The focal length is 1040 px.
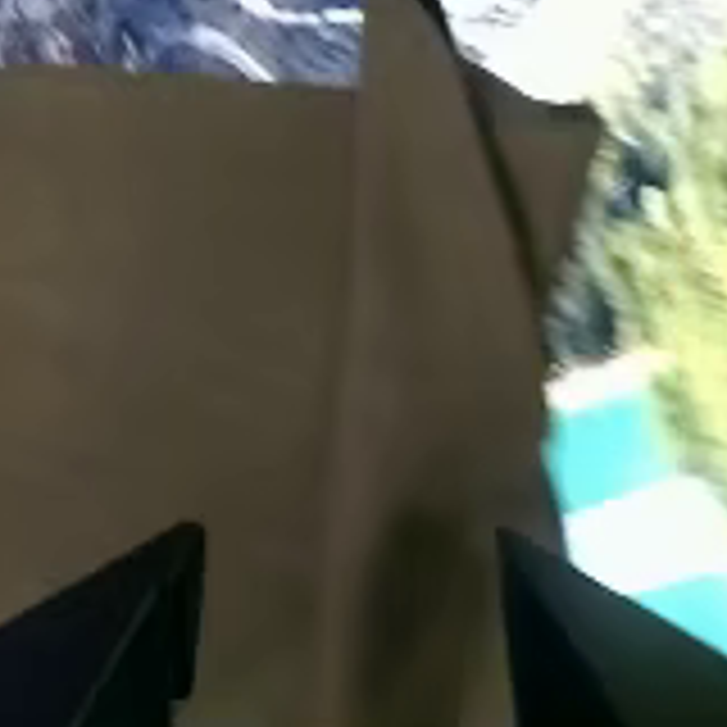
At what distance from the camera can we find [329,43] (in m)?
0.301

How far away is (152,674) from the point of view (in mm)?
136

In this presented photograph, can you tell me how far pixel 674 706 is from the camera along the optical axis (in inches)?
4.15

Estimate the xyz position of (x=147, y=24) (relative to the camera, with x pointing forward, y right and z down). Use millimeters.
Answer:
(331, -68, -107)

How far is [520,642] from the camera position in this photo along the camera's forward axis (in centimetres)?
15.0

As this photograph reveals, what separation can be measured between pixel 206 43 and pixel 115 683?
242mm

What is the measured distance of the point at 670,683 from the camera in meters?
0.110

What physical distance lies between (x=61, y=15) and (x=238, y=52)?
7.6 centimetres

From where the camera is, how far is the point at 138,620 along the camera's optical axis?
0.416 feet

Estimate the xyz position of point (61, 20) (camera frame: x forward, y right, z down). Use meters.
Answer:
(0.349, -0.101, -0.114)

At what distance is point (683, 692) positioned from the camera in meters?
0.108

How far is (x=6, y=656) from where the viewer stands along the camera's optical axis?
111 millimetres

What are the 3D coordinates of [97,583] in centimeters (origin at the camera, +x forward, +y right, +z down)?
(13.4, -3.5, 2.9)

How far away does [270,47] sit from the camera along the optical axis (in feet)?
1.017
